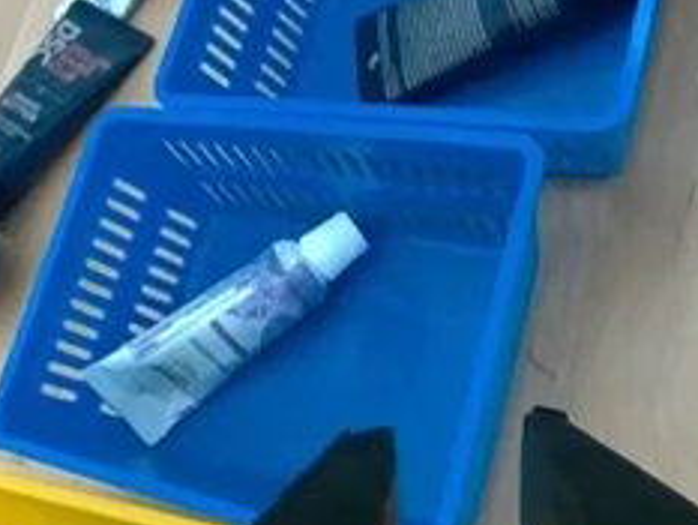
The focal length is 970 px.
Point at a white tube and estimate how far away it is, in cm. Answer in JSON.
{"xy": [154, 379], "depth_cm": 31.4}
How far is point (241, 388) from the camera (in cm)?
32.3
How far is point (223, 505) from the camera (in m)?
0.249
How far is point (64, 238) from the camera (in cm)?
30.5
